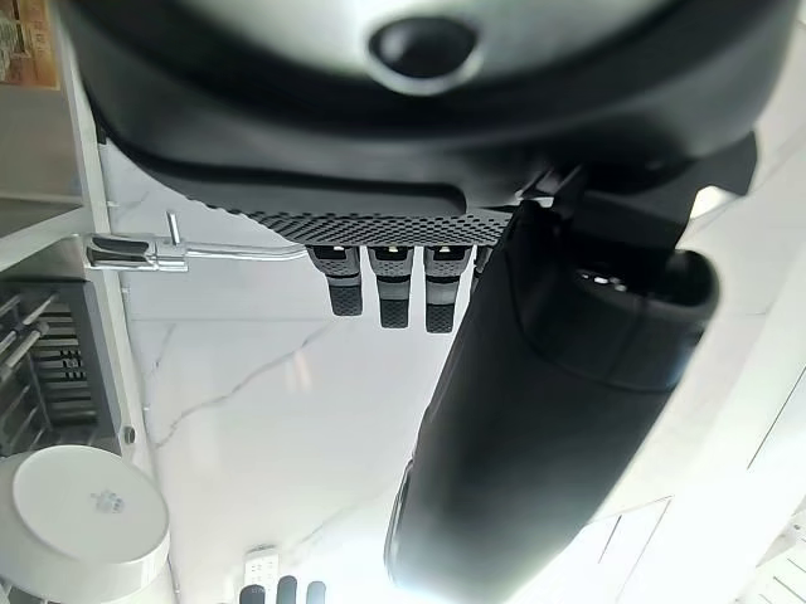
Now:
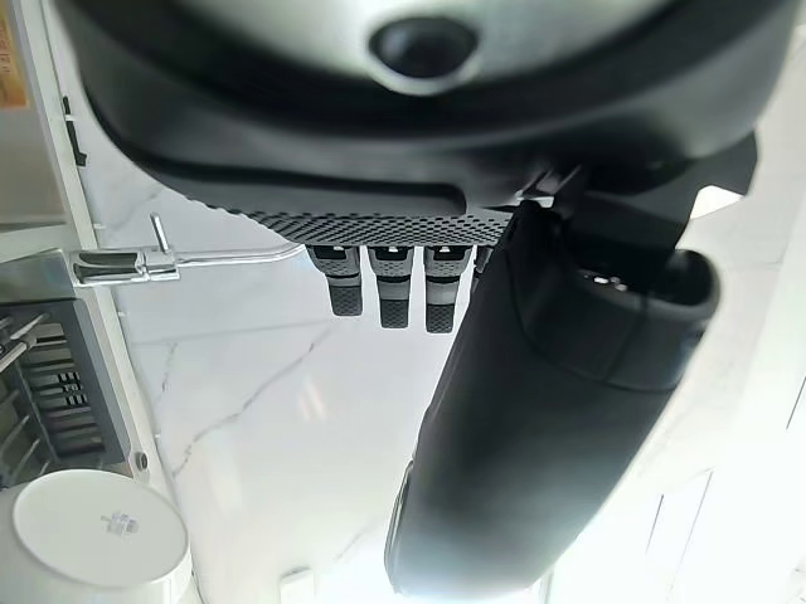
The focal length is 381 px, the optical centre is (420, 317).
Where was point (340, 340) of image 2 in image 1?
[333, 337]
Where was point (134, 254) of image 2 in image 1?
[145, 244]
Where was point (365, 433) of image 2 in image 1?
[346, 427]
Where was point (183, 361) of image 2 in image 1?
[179, 341]
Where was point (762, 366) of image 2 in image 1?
[733, 409]
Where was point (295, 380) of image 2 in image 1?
[285, 370]
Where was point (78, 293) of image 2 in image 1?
[88, 275]
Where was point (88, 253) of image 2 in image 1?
[101, 237]
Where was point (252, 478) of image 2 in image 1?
[232, 458]
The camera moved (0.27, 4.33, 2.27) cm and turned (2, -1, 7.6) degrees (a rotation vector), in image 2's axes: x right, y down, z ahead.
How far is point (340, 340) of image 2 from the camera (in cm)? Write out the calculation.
Match in image 1: (333, 337)
Lens distortion: small
Corrected for the turn = (333, 337) rotated by (-2, 1, -7.6) degrees = (344, 361)
Shift in y = 361 - 340 = 21 px
Pixels from centre = 361 - 317 = 44 px
Depth = (focal length · move down - pixels from centre · move ahead) / shift = (381 · 4.33 - 44 · 2.27) / 21 = (1649.73 - 99.88) / 21 = 1549.85 / 21 = 73.8 cm
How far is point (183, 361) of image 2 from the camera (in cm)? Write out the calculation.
Match in image 1: (179, 341)
Lens distortion: small
Corrected for the turn = (179, 341) rotated by (-2, 1, -7.6) degrees = (193, 385)
Shift in y = 385 - 361 = 24 px
Pixels from centre = 385 - 317 = 68 px
Depth = (focal length · move down - pixels from centre · move ahead) / shift = (381 · 4.33 - 68 · 2.27) / 24 = (1649.73 - 154.36) / 24 = 1495.37 / 24 = 62.3 cm
